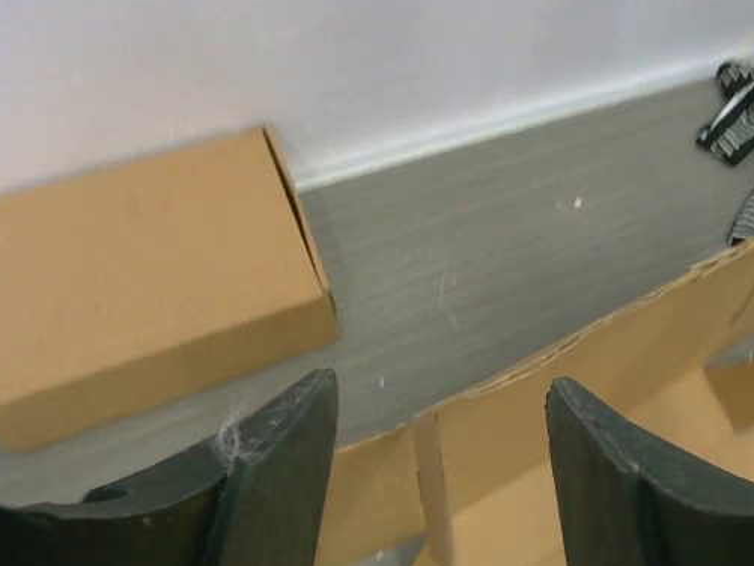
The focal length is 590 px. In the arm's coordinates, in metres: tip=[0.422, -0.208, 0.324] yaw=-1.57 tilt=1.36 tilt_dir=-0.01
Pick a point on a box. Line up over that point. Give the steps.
Box: at (476, 518)
Where the gripper would land: (414, 528)
Gap right in the picture ~ 0.045 m
Gap up in the picture ~ 0.011 m
Picture right, in the arm's axes = (cos(yaw), sin(yaw)) = (cos(-1.57), sin(-1.57)) = (0.001, -1.000)
Picture up, in the arm's axes = (-sin(yaw), cos(yaw)) = (1.000, 0.001)
Move = gap right * picture right + gap up * picture up = 0.045 * (0.001, -1.000) + 0.011 * (1.000, 0.001) = (0.011, -0.045) m
Goal = tip + move = (0.422, -0.208) + (0.011, -0.045) = (0.433, -0.253) m
Length of the move = sqrt(0.011**2 + (-0.045)**2) = 0.046 m
Already lined up (within 0.02 m)? 0.046 >= 0.02, so no
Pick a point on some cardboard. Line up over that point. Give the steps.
Cardboard: at (137, 285)
Where the gripper would land: (414, 528)
Gap right in the picture ~ -0.212 m
Gap up in the picture ~ 0.163 m
Picture right, in the arm's axes = (cos(yaw), sin(yaw)) = (cos(-1.57), sin(-1.57)) = (0.001, -1.000)
Picture up, in the arm's axes = (-sin(yaw), cos(yaw)) = (1.000, 0.001)
Move = gap right * picture right + gap up * picture up = -0.212 * (0.001, -1.000) + 0.163 * (1.000, 0.001) = (0.163, 0.212) m
Goal = tip + move = (0.422, -0.208) + (0.163, 0.212) = (0.585, 0.004) m
Length of the move = sqrt(0.163**2 + 0.212**2) = 0.267 m
Already lined up (within 0.02 m)? 0.267 >= 0.02, so no
